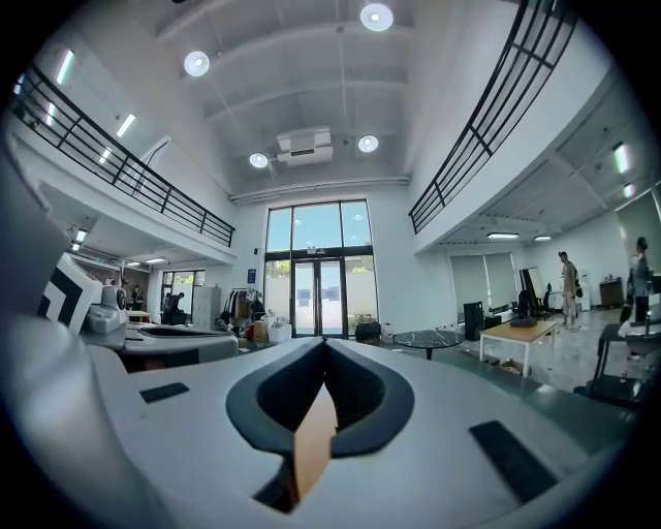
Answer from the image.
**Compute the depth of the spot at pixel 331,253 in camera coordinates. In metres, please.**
Around 4.37 metres.

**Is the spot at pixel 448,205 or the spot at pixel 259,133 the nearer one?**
The spot at pixel 448,205 is the nearer one.

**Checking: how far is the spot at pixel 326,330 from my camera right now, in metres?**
About 3.98 metres.

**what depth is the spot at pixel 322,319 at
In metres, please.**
4.05 metres, roughly.

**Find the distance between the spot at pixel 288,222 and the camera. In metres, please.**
It's roughly 4.72 metres from the lens.

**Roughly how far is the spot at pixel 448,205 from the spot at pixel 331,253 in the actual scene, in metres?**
Straight line: 3.04 metres.

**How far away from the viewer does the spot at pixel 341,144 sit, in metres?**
Depth: 3.74 metres.

